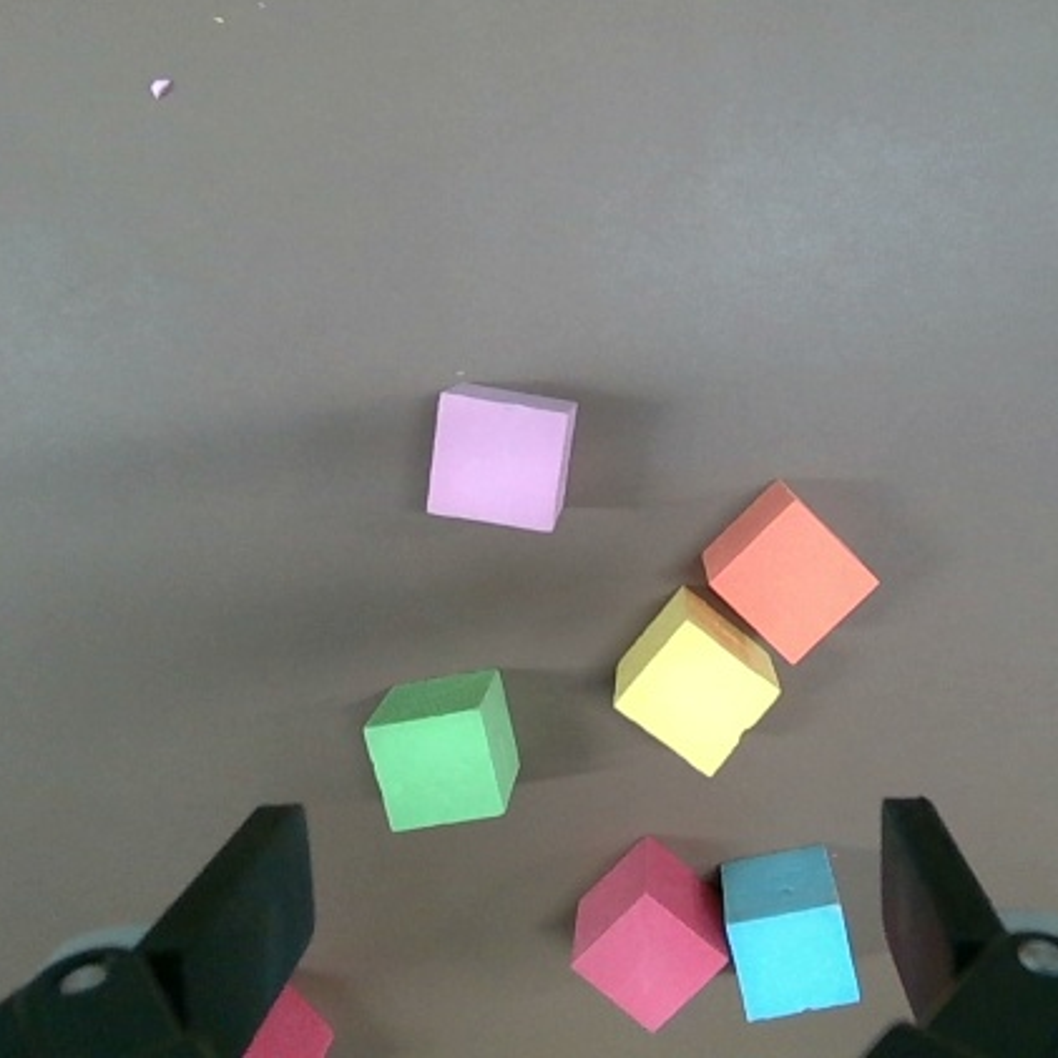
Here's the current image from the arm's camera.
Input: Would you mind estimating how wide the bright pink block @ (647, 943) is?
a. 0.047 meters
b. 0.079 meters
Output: b.
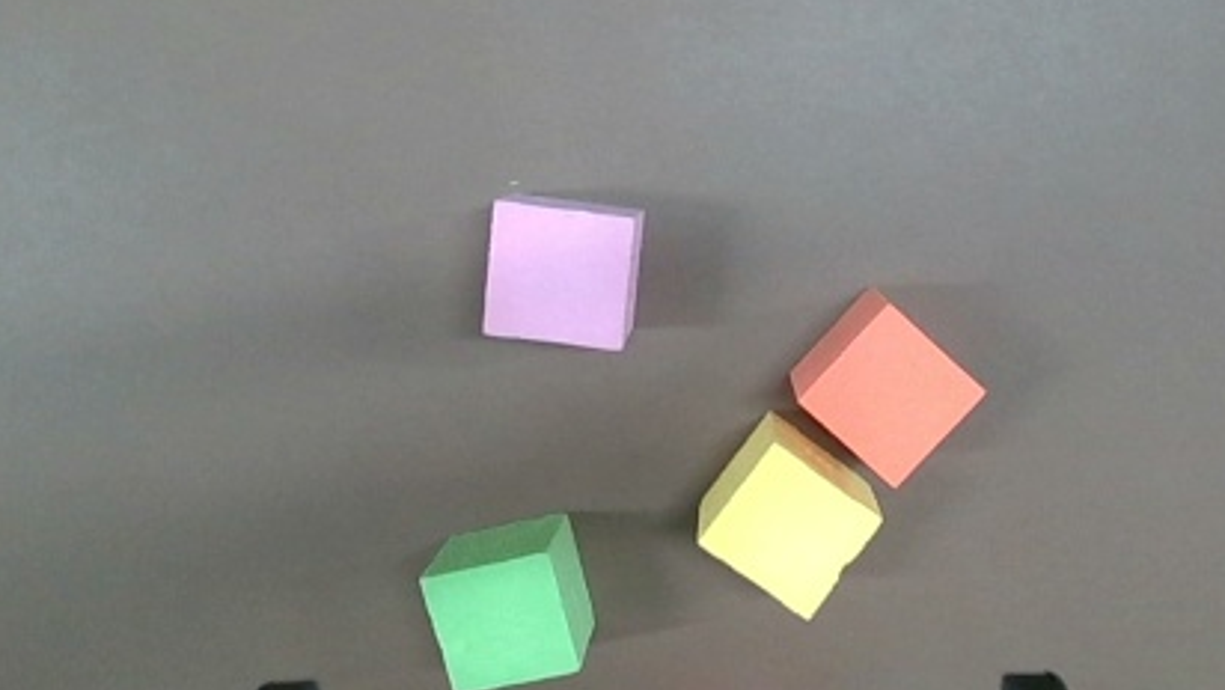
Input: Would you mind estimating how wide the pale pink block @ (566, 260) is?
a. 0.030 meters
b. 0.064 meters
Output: b.
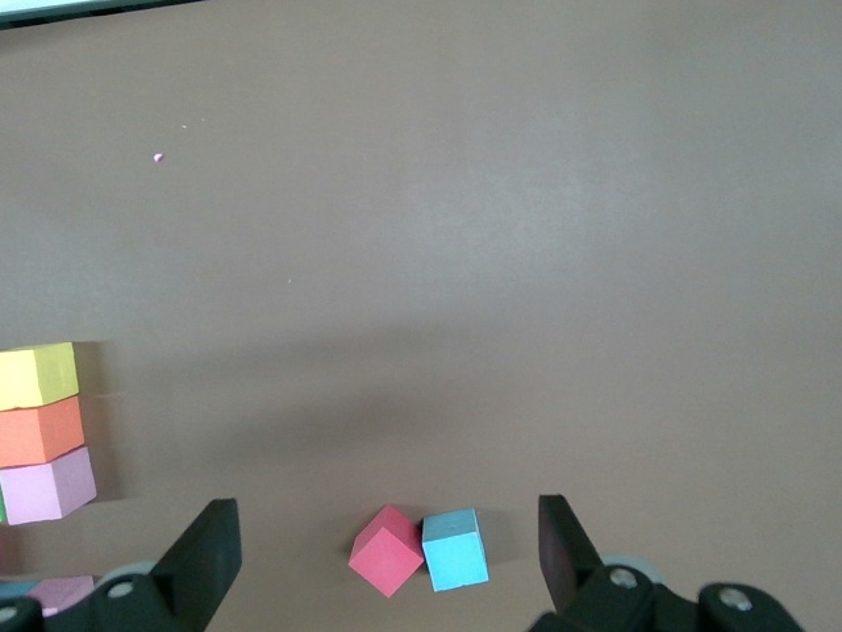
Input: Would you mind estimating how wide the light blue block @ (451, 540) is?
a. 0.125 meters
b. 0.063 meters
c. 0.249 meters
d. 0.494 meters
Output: b.
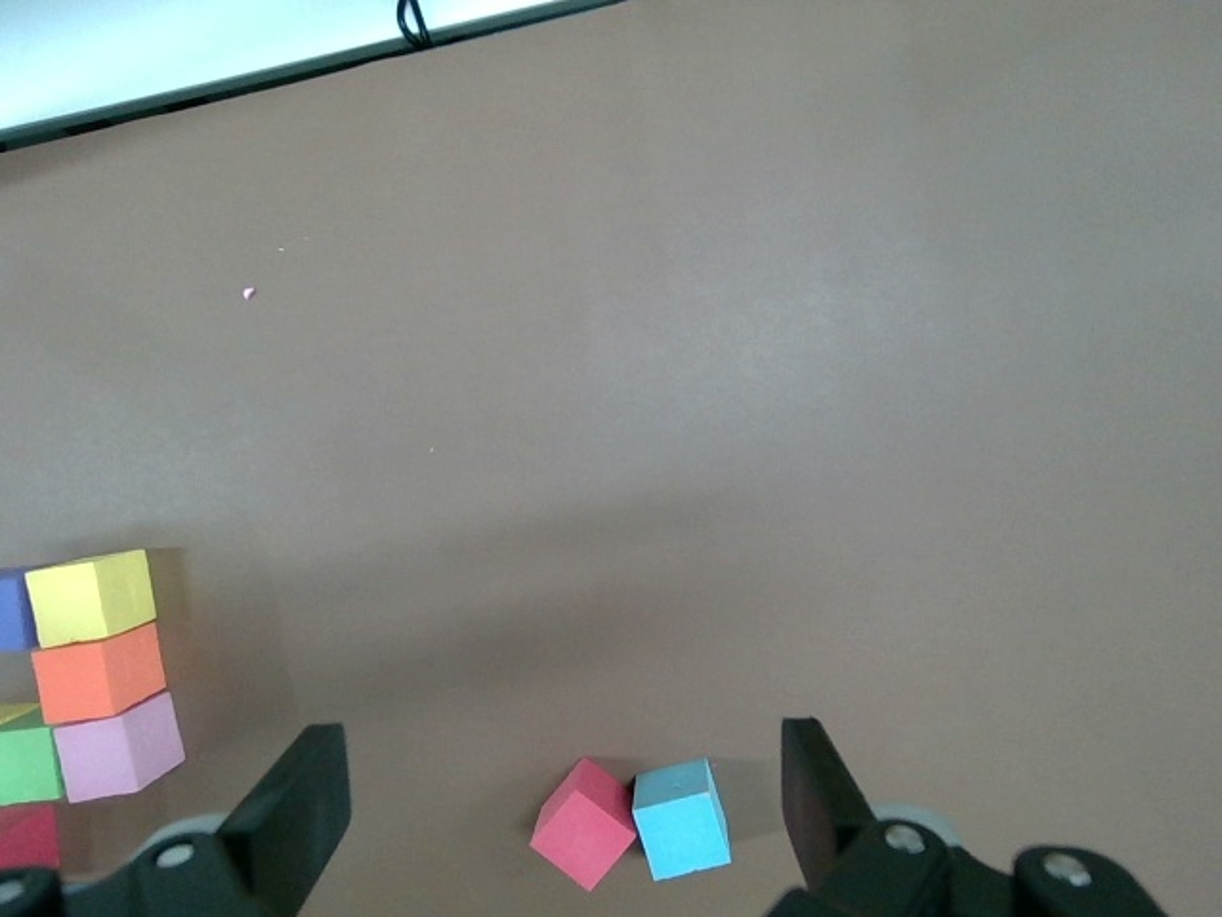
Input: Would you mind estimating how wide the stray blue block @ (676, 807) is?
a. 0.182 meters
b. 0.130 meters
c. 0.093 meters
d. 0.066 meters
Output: d.
